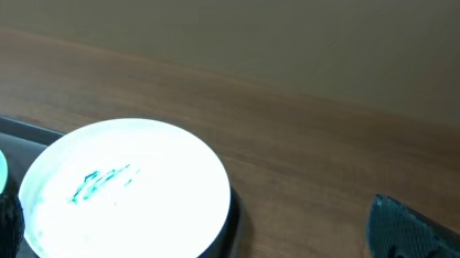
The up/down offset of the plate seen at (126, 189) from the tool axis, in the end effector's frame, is 16.3 centimetres down.
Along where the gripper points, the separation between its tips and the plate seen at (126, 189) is 19.1 centimetres.
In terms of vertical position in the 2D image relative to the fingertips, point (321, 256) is further down.
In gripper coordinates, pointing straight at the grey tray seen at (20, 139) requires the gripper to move down.
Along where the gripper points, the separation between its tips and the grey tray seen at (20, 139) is 26.7 centimetres.
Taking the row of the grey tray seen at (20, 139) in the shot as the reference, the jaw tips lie below it.
